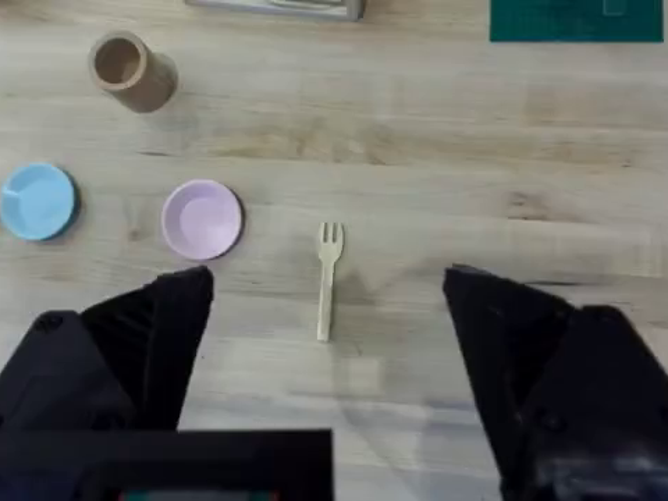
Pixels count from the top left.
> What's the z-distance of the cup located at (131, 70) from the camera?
19.4 in, roughly.
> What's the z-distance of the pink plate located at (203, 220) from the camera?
19.6 in, roughly.
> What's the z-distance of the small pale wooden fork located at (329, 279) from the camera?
19.2 in, roughly.
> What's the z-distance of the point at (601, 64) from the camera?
19.3 in, roughly.
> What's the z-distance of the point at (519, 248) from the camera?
18.9 in, roughly.
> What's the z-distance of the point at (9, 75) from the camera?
21.0 in, roughly.
